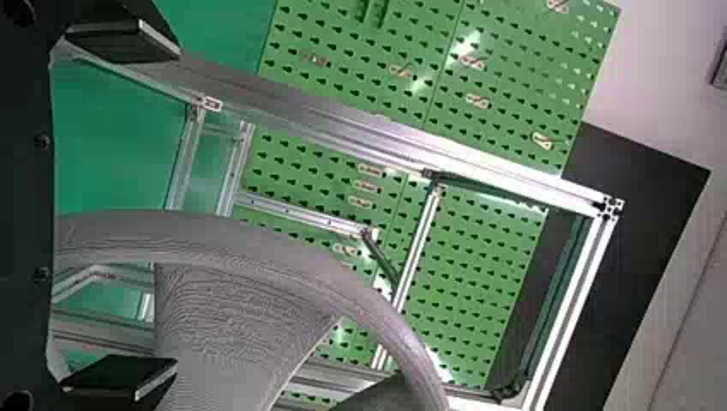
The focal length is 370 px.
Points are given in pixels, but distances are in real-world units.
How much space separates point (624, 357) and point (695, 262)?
1.603 ft

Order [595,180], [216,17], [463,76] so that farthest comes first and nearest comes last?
1. [595,180]
2. [463,76]
3. [216,17]

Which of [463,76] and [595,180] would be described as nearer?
[463,76]

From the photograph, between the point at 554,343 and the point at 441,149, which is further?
the point at 554,343

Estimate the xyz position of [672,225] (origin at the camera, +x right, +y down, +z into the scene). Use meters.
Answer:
(1.166, 0.064, 1.376)

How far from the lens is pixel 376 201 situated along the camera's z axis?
3.675 feet

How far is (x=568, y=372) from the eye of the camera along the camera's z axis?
141.1cm

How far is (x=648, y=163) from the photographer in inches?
51.78

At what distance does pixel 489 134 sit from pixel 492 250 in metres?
0.375

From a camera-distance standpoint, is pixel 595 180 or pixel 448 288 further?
pixel 595 180

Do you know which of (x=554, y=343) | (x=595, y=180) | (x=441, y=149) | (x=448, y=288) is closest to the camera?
(x=441, y=149)

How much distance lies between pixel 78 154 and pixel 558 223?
131.2cm

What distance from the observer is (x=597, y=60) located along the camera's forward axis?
3.830ft

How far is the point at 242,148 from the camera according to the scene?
3.295 ft

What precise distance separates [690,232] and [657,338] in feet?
1.502

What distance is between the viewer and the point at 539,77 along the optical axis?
1.144 m

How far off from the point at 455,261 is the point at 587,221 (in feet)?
2.987

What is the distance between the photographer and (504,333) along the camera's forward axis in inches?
50.81

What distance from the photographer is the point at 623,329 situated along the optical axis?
1.422m

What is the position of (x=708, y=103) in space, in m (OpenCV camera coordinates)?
(1.304, -0.394, 1.382)

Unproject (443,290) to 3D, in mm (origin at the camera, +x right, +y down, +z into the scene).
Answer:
(262, 267, 1198)

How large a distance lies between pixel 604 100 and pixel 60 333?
5.177 feet

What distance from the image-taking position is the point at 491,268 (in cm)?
121.4
